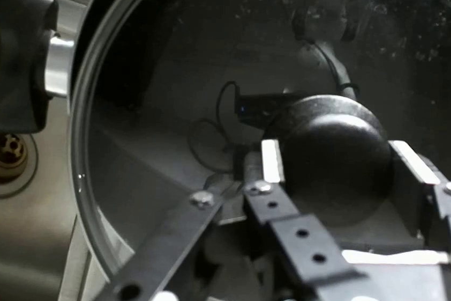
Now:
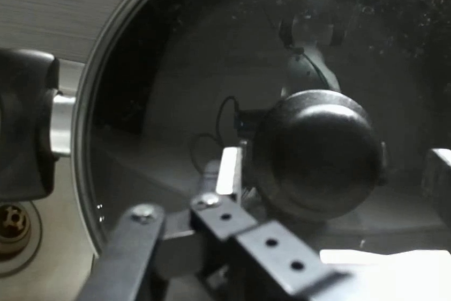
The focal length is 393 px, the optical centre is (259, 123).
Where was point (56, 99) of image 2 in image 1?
[53, 41]
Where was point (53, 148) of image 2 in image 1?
[47, 87]
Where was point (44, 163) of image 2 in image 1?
[38, 101]
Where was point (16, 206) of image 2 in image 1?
[15, 135]
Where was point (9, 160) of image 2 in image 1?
[5, 94]
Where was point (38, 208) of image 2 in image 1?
[35, 139]
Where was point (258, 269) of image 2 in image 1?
on the gripper
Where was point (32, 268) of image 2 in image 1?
[27, 194]
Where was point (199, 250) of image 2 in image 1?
on the gripper
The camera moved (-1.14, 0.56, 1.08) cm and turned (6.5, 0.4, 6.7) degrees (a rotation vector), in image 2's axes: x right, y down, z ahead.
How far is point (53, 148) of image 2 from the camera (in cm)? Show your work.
Same point in image 1: (47, 87)
Lens distortion: small
With the camera's turn undone = (47, 87) rotated by (-6.5, -0.4, -6.7) degrees = (43, 157)
Disparity in x = 43 - 53 = -10 px
Pixels from centre = 43 - 259 = -216 px
Depth = (focal length * move right - pixels from centre * move ahead) / disparity = (393 * (-1.14) - (-216) * 1.08) / (-10) = (-448.02 - (-233.28)) / (-10) = -214.74 / (-10) = 21.5 cm
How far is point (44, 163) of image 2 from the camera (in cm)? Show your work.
Same point in image 1: (38, 101)
Lens distortion: small
With the camera's turn undone = (38, 101) rotated by (-6.5, -0.4, -6.7) degrees = (35, 172)
Disparity in x = 35 - 44 = -9 px, too small to triangulate
Depth ~ 21.3 cm
